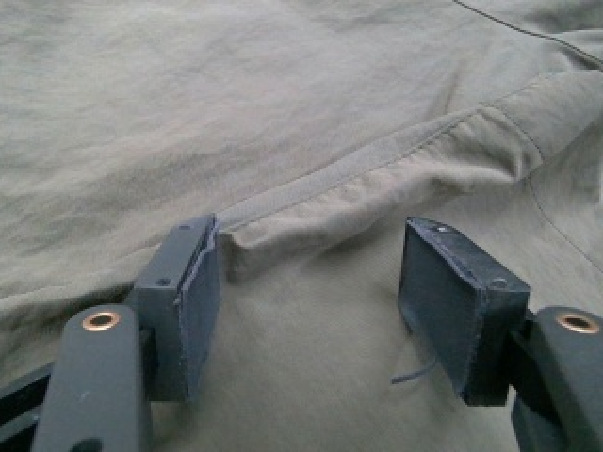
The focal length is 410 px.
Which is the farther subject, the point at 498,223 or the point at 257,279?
the point at 498,223

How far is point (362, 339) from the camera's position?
0.306ft

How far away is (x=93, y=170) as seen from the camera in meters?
0.120

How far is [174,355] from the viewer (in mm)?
68

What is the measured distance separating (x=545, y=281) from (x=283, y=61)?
4.53 inches

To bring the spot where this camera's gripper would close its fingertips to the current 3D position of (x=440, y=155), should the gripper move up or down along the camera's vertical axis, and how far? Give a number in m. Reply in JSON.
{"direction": "up", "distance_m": 0.028}

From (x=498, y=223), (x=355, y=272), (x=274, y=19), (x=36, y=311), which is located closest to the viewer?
(x=36, y=311)

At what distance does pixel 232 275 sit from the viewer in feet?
0.311

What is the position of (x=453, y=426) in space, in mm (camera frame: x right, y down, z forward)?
(32, 43, 89)

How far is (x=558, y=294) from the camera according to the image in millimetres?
111

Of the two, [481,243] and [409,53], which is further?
[409,53]

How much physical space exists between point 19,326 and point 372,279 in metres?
0.078

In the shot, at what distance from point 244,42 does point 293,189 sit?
0.085 m

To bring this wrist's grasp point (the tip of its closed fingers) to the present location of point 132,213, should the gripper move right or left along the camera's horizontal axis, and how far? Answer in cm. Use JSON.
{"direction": "left", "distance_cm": 5.1}

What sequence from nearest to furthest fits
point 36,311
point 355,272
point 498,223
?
point 36,311 → point 355,272 → point 498,223

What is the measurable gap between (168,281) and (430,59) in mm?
150

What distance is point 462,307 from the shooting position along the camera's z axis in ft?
0.239

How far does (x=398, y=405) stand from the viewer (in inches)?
3.46

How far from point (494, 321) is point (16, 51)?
0.167 meters

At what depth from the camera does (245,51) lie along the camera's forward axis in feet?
0.513

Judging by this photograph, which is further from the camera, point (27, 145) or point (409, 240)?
point (27, 145)

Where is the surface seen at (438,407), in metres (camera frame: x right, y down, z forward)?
(0.029, 0.039, 0.089)

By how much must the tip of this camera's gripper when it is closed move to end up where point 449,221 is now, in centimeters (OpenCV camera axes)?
(4.0, -0.9, 0.6)

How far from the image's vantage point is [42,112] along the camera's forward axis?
127 millimetres

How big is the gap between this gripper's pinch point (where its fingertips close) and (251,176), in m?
0.034

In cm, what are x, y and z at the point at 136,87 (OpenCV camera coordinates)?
(-5.8, -4.8, 13.9)

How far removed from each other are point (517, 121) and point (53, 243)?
0.137 m
